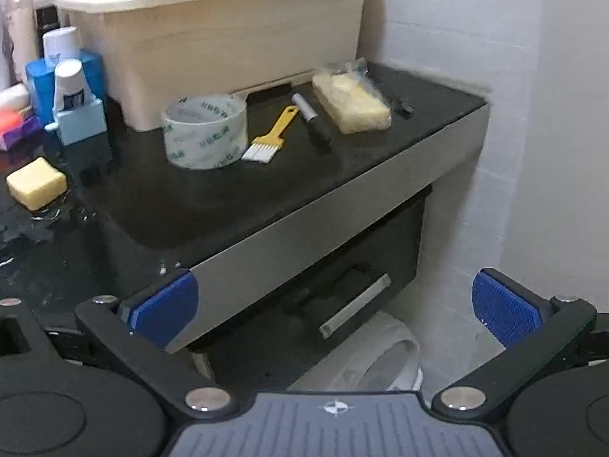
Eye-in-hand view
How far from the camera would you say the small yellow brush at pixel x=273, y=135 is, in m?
0.443 m
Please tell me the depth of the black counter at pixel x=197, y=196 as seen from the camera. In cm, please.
34.7 cm
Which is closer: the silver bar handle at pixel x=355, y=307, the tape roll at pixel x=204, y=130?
the tape roll
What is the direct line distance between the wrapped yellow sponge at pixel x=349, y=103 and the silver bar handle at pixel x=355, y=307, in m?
0.279 m
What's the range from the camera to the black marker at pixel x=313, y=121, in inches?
19.0 in
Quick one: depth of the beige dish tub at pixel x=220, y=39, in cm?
47.0 cm
